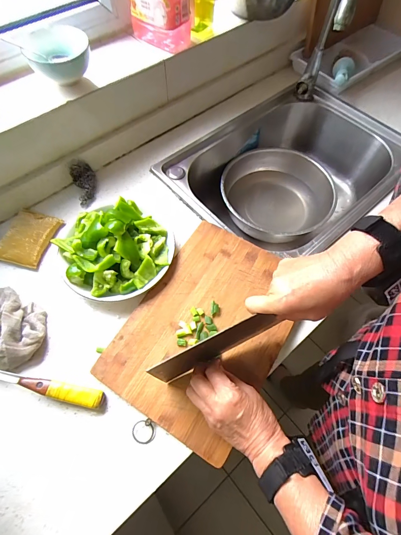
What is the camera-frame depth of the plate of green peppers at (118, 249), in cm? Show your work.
Opposite edges: (73, 290), (152, 217)
Actual size across the line of sight ~ 18.1 cm
Apparent size = sqrt((152 - 73)**2 + (290 - 217)**2) = 108 px
Focal length ~ 290 px
Distance = focal length * actual size / apparent size = 290 * 18.1 / 108 = 48.6 cm
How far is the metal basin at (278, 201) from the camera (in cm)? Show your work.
Opposite edges: (221, 195), (336, 195)
Actual size across the line of sight ~ 30.5 cm
Apparent size = 336 - 221 = 115 px
Distance = focal length * actual size / apparent size = 290 * 30.5 / 115 = 76.9 cm
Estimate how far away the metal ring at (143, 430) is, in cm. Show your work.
Opposite edges: (146, 418), (146, 444)
Actual size across the line of sight ~ 3.6 cm
Apparent size = 444 - 418 = 26 px
Distance = focal length * actual size / apparent size = 290 * 3.6 / 26 = 40.2 cm
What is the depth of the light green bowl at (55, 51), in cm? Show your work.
Opposite edges: (20, 51), (90, 51)
Actual size across the line of sight ~ 12.6 cm
Apparent size = 90 - 20 = 70 px
Distance = focal length * actual size / apparent size = 290 * 12.6 / 70 = 52.2 cm
